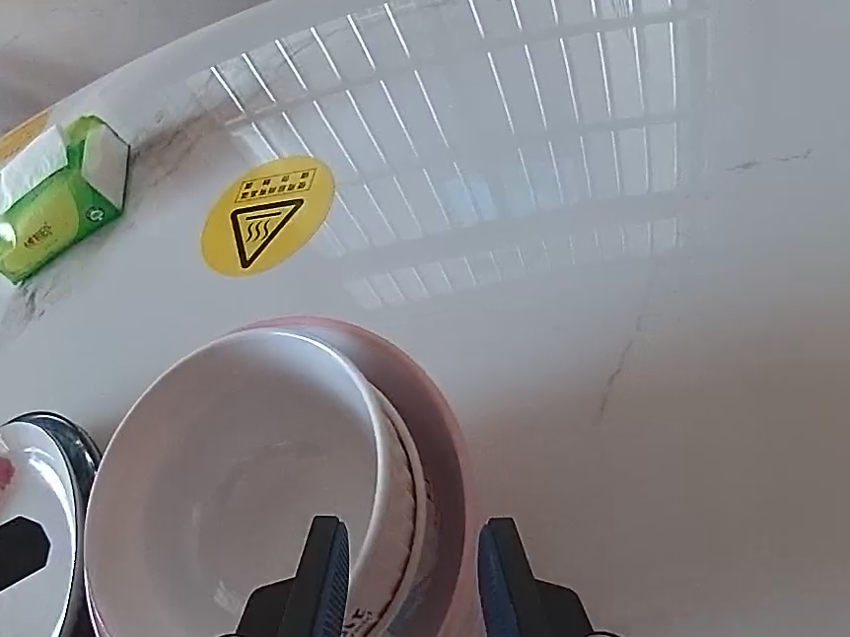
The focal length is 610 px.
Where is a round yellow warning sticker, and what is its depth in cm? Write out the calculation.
Position in the image: (275, 206)
Opposite edges: (213, 268), (320, 161)
Apparent size = √((320 - 213)² + (268 - 161)²) = 151 px
Physical size ≈ 9.9 cm
Distance from the camera = focal length × physical size / apparent size = 610 × 9.9 / 151 = 40.0 cm
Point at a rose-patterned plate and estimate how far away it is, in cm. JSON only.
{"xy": [35, 464], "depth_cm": 31.7}
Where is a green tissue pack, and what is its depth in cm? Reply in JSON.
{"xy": [62, 188], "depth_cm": 39.9}
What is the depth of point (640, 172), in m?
0.29
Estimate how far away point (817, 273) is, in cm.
23.6
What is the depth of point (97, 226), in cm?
43.9
